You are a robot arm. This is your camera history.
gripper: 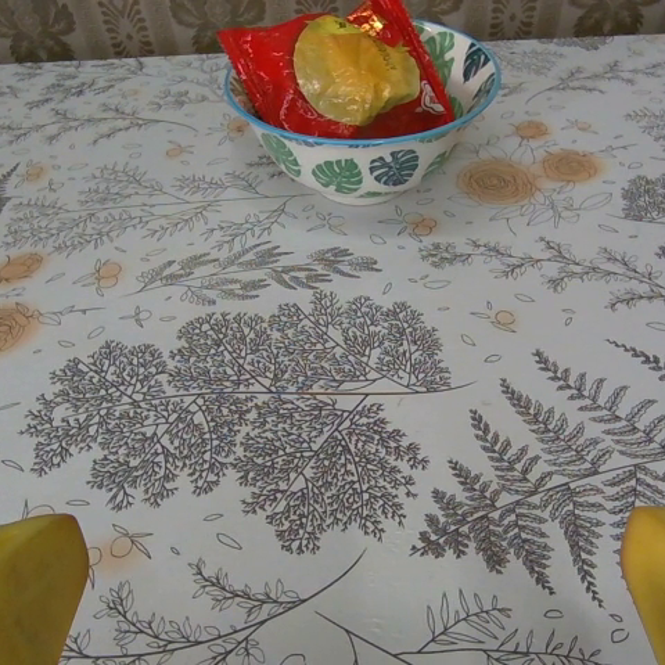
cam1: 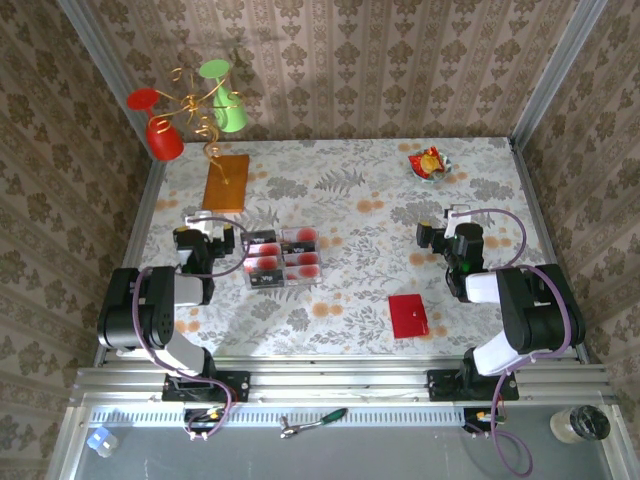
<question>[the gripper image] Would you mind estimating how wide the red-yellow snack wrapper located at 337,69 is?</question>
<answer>~0.055 metres</answer>
